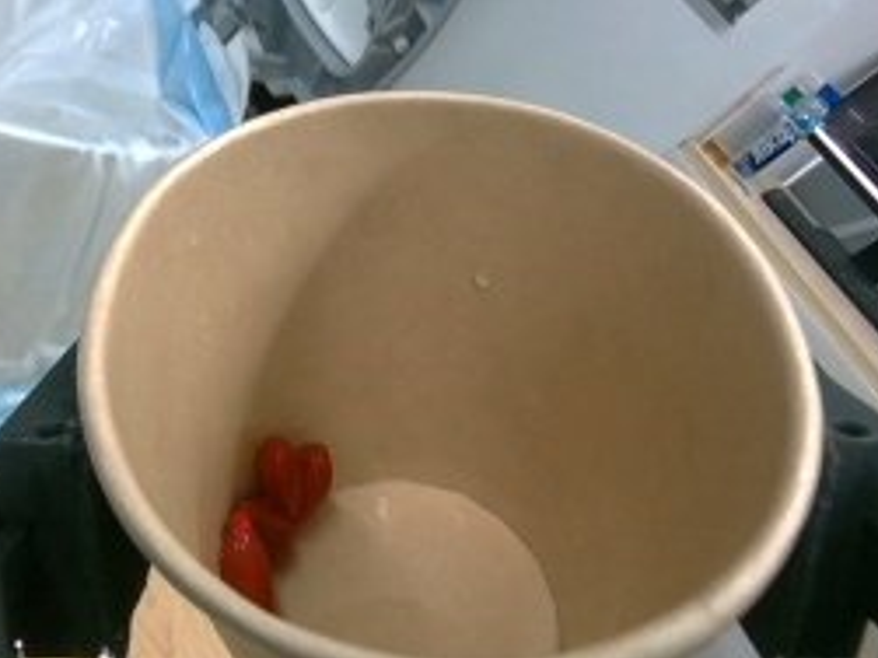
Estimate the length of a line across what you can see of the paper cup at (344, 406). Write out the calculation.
Real size ≈ 6.7 cm
Edges: (82, 406), (820, 406)
Size in pixels = 820 - 82 = 738 px
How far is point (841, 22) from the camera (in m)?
1.253
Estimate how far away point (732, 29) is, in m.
1.315
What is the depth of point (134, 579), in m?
0.079
